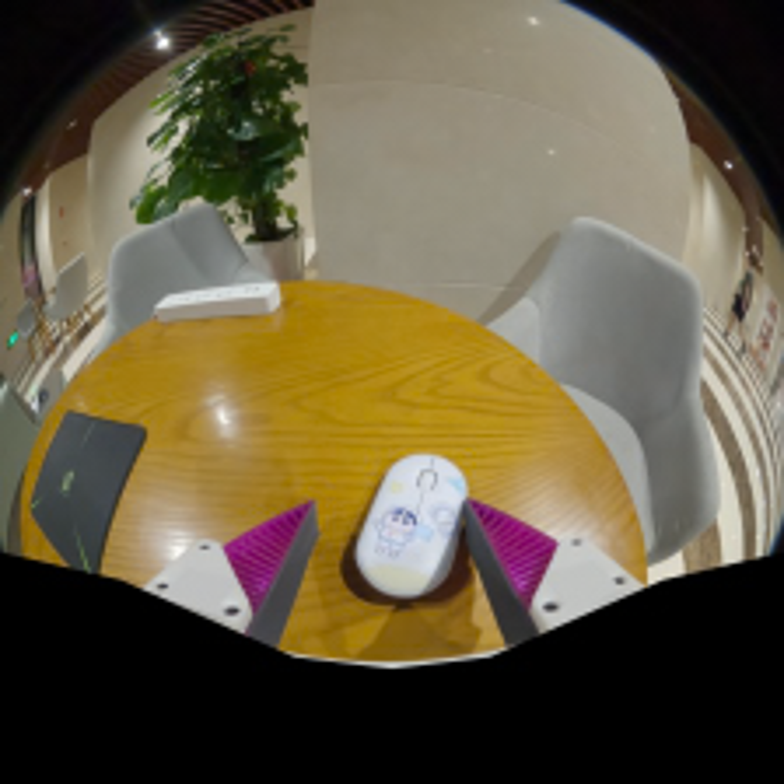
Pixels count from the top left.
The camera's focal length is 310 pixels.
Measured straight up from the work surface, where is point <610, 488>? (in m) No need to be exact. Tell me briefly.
Relative to the work surface, the height of point <610, 488> is 0.00 meters.
